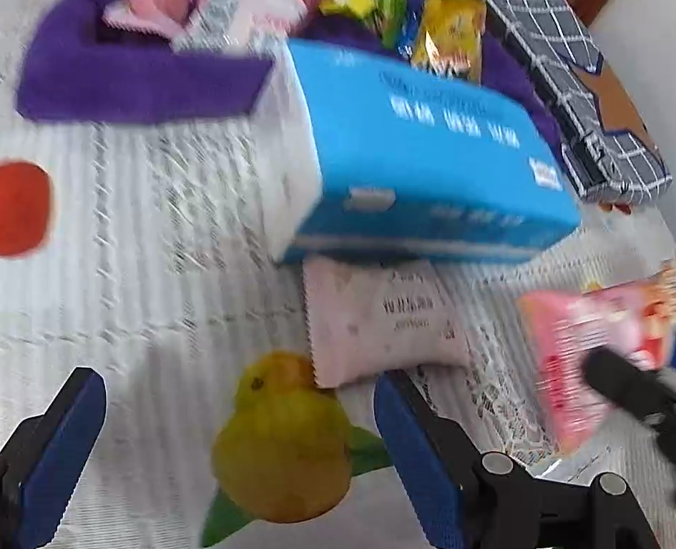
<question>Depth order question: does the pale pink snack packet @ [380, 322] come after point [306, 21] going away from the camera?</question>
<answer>no</answer>
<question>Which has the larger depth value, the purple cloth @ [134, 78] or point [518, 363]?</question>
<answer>point [518, 363]</answer>
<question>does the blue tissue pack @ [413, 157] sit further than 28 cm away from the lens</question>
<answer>no</answer>
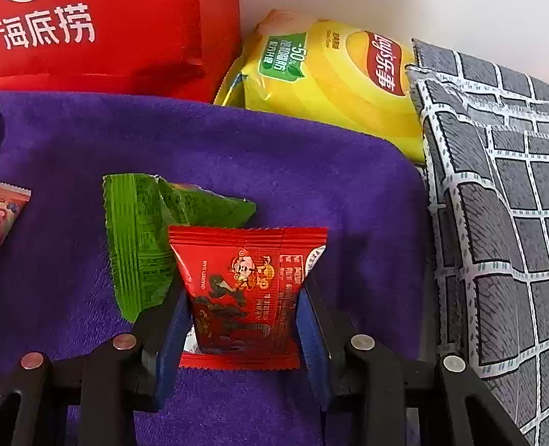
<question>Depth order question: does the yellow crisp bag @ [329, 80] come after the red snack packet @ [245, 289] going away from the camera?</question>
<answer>yes</answer>
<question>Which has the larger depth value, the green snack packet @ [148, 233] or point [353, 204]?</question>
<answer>point [353, 204]</answer>
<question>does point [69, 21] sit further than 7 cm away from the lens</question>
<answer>yes</answer>
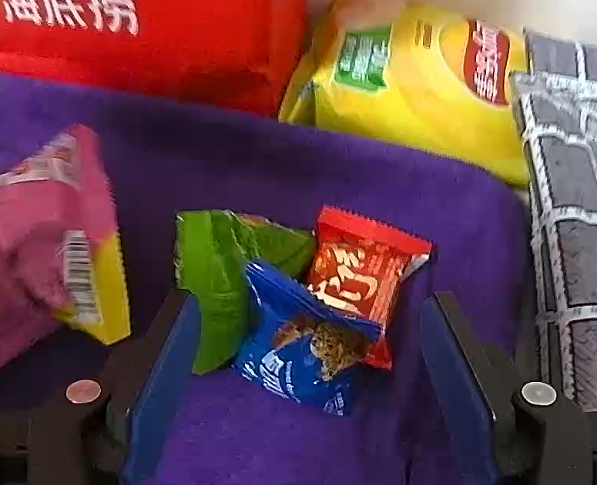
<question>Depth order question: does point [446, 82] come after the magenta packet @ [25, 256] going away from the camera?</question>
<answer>yes</answer>
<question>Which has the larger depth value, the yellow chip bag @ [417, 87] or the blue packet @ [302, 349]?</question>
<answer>the yellow chip bag</answer>
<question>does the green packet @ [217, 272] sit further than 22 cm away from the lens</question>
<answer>no</answer>
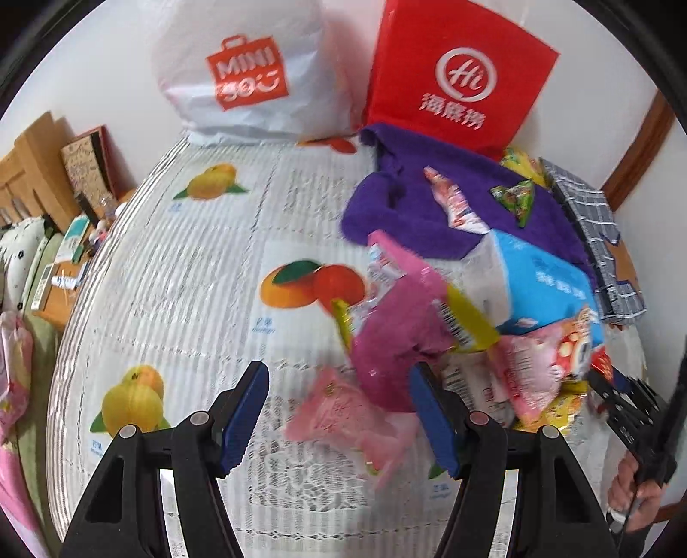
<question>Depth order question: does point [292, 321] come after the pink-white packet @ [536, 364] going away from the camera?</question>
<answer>yes</answer>
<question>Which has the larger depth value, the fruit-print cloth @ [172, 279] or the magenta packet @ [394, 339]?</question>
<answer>the fruit-print cloth</answer>
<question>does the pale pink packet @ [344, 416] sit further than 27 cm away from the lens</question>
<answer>no</answer>
